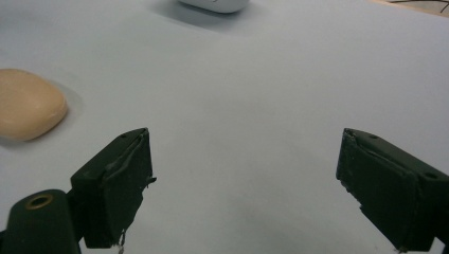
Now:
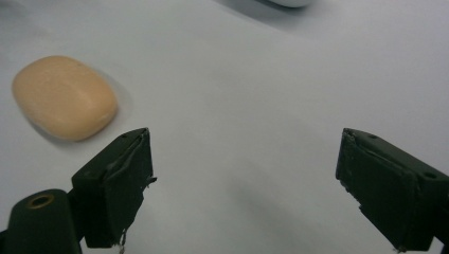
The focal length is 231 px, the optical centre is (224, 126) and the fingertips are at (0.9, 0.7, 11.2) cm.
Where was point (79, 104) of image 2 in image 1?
[27, 105]
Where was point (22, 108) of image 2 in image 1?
out of view
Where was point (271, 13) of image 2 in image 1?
[210, 19]
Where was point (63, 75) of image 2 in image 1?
[10, 83]
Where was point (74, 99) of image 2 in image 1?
[21, 102]
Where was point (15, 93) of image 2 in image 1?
out of view
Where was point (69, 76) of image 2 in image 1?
[17, 83]
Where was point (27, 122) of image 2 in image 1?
out of view
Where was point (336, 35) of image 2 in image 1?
[267, 31]
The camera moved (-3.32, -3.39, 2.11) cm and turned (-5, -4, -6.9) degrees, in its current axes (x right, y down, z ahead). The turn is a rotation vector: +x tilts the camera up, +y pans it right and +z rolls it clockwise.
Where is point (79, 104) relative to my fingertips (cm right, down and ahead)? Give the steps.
In image 1: (27, 105)
Lens distortion: small
Without the rotation = (27, 105) rotated by (5, 4, 6.9) degrees = (55, 64)
Shift in y = 64 - 104 = -40 px
Pixels from centre = 64 - 126 = -62 px
Depth = (focal length · move down - pixels from centre · move ahead) / shift = (231 · (-3.39) - (-62) · 2.11) / (-40) = (-783.09 - (-130.82)) / (-40) = -652.27 / (-40) = 16.3 cm
Right of the camera = (x - centre x) · depth / focal length = (79 - 224) · 16.3 / 231 = -10.2 cm
Down from the camera = (y - centre y) · depth / focal length = (104 - 126) · 16.3 / 231 = -1.6 cm
Offset = (right, down, depth) - fingertips = (-10.2, -1.6, 16.3) - (0.9, 0.7, 11.2) = (-11.1, -2.3, 5.1) cm
Is that point where the fingertips would close? no
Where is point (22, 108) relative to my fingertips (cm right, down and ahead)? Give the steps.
In image 1: out of view, so can't triangulate
Depth by eye ≈ 16.9 cm
Right of the camera = (x - centre x) · depth / focal length = (22 - 224) · 16.9 / 231 = -14.8 cm
Down from the camera = (y - centre y) · depth / focal length = (108 - 126) · 16.9 / 231 = -1.3 cm
Offset = (right, down, depth) - fingertips = (-14.8, -1.3, 16.9) - (0.9, 0.7, 11.2) = (-15.7, -2.0, 5.7) cm
Is that point where the fingertips would close? no
